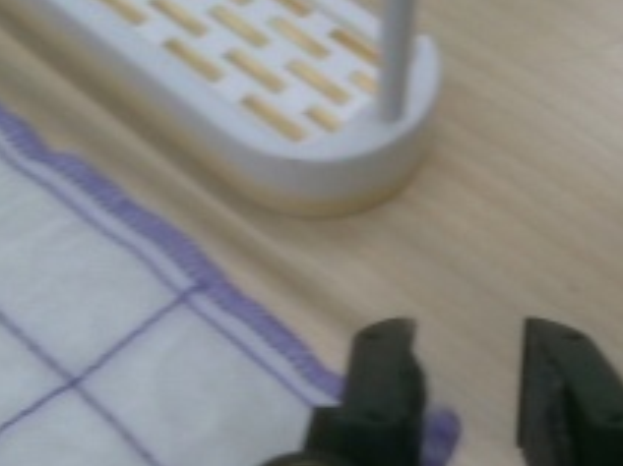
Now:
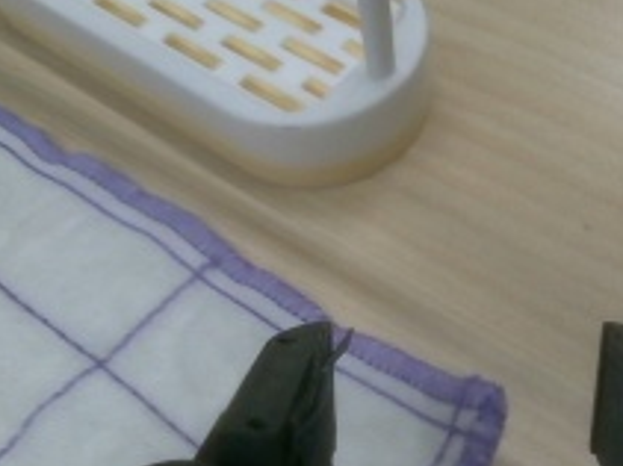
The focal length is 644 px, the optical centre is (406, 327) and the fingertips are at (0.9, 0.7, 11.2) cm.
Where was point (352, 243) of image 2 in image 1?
[342, 279]
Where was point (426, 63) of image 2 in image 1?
[434, 110]
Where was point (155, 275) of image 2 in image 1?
[137, 294]
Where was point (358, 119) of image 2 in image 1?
[365, 160]
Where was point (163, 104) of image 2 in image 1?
[159, 112]
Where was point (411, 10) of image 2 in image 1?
[425, 52]
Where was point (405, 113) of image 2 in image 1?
[409, 156]
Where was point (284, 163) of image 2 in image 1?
[283, 192]
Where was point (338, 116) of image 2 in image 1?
[345, 154]
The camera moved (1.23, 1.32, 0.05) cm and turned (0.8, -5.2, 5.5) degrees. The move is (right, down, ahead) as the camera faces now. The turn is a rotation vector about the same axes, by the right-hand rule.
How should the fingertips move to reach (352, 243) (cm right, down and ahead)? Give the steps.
Match in image 1: (342, 279)
Lens distortion: small
Without the rotation = (342, 279) rotated by (-0.8, 5.2, -5.5) degrees = (397, 292)
Shift in y = 292 - 243 = 49 px
Pixels from centre = 292 - 327 = -35 px
Depth = (focal length · move down - pixels from centre · move ahead) / shift = (644 · 1.32 - (-35) · 0.05) / 49 = (850.08 - (-1.75)) / 49 = 851.83 / 49 = 17.4 cm
Right of the camera = (x - centre x) · depth / focal length = (352 - 406) · 17.4 / 644 = -1.5 cm
Down from the camera = (y - centre y) · depth / focal length = (243 - 327) · 17.4 / 644 = -2.3 cm
Offset = (right, down, depth) - fingertips = (-1.5, -2.3, 17.4) - (0.9, 0.7, 11.2) = (-2.4, -3.0, 6.2) cm
Would the fingertips close on that exact spot? no
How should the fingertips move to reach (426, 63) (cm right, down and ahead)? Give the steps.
Match in image 1: (434, 110)
Lens distortion: small
Without the rotation = (434, 110) rotated by (-0.8, 5.2, -5.5) degrees = (472, 114)
Shift in y = 114 - 63 = 51 px
Pixels from centre = 114 - 327 = -213 px
Depth = (focal length · move down - pixels from centre · move ahead) / shift = (644 · 1.32 - (-213) · 0.05) / 51 = (850.08 - (-10.65)) / 51 = 860.73 / 51 = 16.9 cm
Right of the camera = (x - centre x) · depth / focal length = (426 - 406) · 16.9 / 644 = 0.5 cm
Down from the camera = (y - centre y) · depth / focal length = (63 - 327) · 16.9 / 644 = -6.9 cm
Offset = (right, down, depth) - fingertips = (0.5, -6.9, 16.9) - (0.9, 0.7, 11.2) = (-0.4, -7.6, 5.7) cm
Would the fingertips close on that exact spot? no
